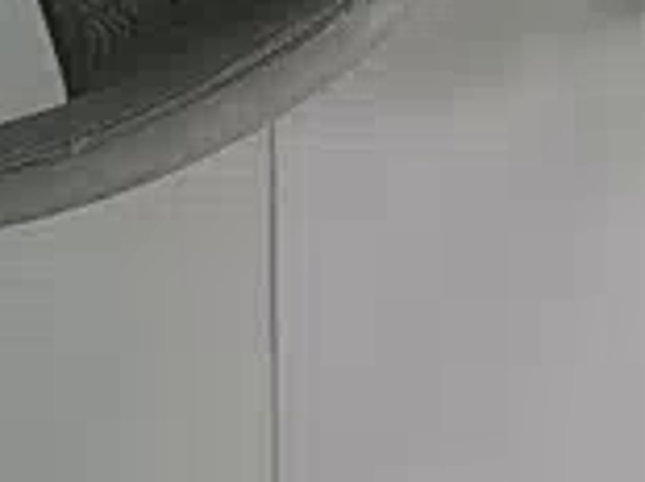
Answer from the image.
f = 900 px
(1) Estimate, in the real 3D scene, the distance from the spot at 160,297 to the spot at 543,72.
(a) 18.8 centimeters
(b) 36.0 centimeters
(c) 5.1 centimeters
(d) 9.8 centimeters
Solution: (a) 18.8 centimeters
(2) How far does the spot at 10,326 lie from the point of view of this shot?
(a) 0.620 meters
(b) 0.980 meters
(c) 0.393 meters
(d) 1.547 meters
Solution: (c) 0.393 meters
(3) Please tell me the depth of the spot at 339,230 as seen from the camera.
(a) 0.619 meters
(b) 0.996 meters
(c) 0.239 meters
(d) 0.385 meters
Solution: (d) 0.385 meters
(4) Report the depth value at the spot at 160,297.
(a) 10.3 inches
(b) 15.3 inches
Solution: (b) 15.3 inches
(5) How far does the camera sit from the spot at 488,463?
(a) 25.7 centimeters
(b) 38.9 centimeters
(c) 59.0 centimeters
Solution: (b) 38.9 centimeters
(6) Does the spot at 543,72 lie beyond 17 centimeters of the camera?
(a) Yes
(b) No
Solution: (a) Yes
